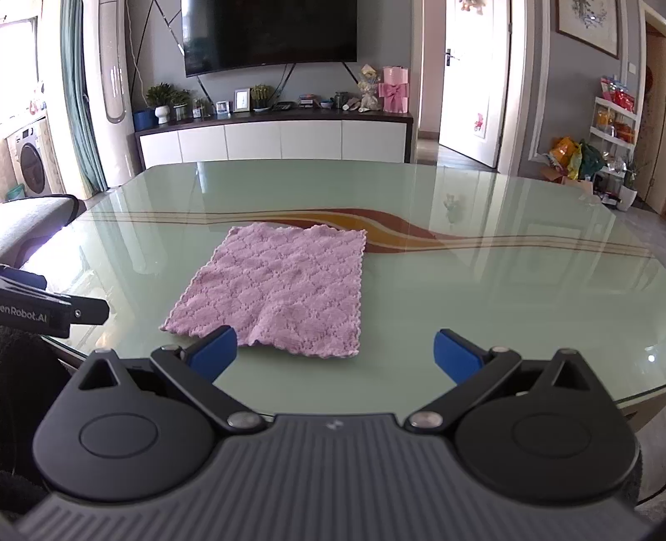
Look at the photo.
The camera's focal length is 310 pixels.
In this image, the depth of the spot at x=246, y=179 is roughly 65.9 cm.
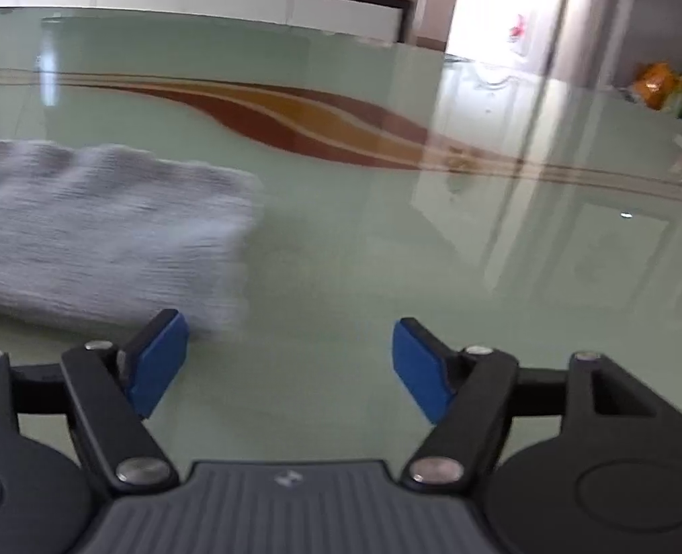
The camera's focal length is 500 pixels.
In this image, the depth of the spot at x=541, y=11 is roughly 200.4 cm.
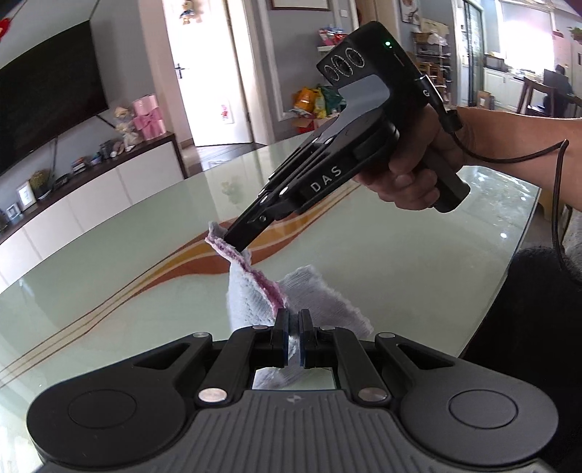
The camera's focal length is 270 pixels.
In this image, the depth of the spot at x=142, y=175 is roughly 140.8 cm.
